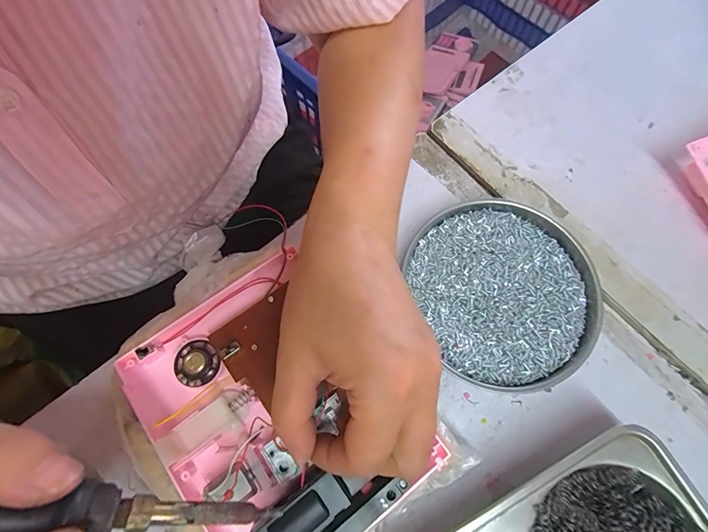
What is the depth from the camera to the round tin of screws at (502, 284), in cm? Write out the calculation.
Opposite edges: (405, 280), (599, 280)
True size across the view ≈ 14.2 cm
Size in pixels = 599 − 405 = 194 px
Focal length ≈ 370 px
Depth = focal length × true size ÷ size in pixels = 370 × 14.2 ÷ 194 = 27.1 cm
